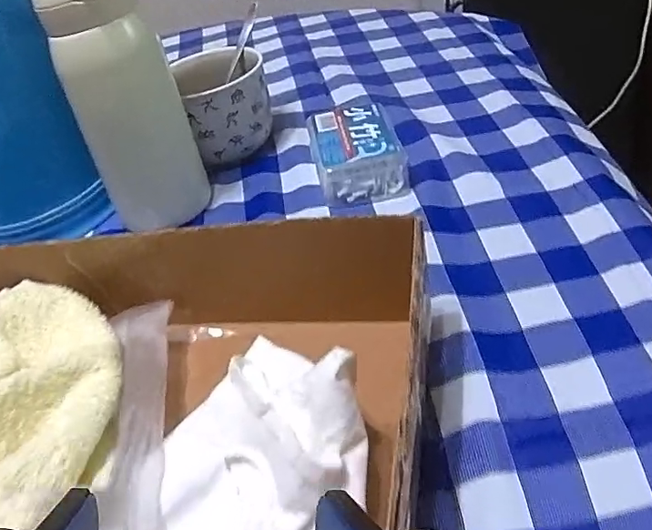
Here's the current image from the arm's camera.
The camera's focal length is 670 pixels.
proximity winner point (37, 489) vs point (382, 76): point (37, 489)
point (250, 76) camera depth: 46.1 cm
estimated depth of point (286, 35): 69.7 cm
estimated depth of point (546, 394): 29.4 cm
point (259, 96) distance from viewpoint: 48.0 cm
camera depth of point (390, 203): 42.8 cm
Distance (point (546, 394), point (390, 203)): 17.4 cm
